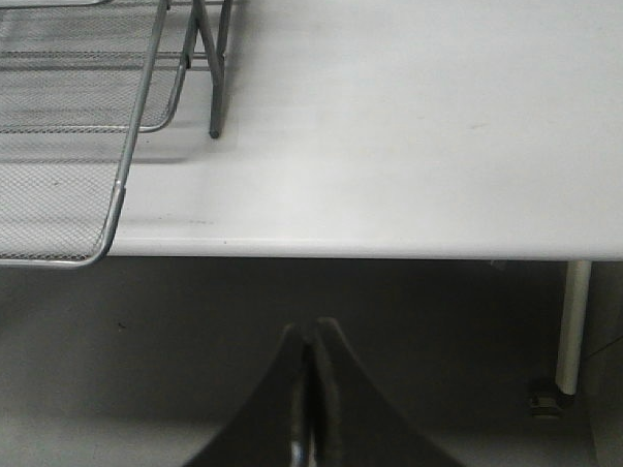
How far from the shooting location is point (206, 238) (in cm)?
43.7

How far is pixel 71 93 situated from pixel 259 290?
728 millimetres

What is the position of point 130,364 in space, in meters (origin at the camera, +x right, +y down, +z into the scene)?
(-0.398, 0.287, 1.128)

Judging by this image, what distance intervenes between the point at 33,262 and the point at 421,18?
0.439m

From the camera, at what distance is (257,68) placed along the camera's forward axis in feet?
1.710

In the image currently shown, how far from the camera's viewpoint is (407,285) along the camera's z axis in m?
1.153

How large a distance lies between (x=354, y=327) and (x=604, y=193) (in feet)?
2.447

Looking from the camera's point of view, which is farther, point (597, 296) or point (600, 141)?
point (597, 296)

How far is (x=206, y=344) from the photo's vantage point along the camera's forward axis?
113.3 centimetres

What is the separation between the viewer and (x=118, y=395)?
110.0 cm

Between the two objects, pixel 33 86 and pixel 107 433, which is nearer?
pixel 33 86

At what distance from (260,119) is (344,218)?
0.136 m

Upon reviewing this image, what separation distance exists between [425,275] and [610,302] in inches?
16.11

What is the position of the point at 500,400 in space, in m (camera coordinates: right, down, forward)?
(0.374, 0.330, 1.026)

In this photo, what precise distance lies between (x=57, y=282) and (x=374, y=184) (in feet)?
3.412

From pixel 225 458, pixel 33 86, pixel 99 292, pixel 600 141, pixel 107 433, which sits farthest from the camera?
pixel 99 292

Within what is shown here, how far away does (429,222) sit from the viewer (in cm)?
42.9

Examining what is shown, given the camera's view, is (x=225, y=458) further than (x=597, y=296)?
No

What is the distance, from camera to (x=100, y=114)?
1.644 feet

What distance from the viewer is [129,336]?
115.8 cm

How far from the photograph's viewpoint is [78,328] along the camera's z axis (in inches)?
46.33

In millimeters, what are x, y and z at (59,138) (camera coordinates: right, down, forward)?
(-246, -92, 496)

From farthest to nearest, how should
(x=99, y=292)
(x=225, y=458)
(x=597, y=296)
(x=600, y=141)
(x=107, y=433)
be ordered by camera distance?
(x=99, y=292), (x=107, y=433), (x=597, y=296), (x=600, y=141), (x=225, y=458)
